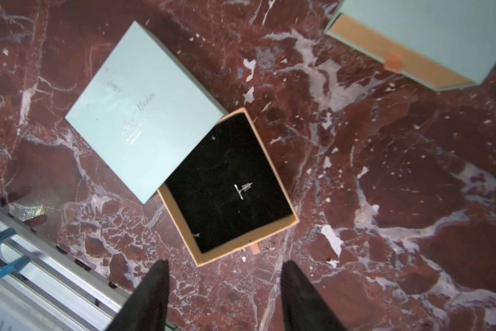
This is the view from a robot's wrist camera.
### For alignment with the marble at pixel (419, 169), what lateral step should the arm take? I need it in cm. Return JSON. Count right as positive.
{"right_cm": 15.2}

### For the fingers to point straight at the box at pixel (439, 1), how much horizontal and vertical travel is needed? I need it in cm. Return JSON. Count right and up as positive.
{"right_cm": 12.5, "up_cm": 9.7}

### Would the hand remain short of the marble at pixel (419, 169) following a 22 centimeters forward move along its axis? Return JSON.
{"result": false}

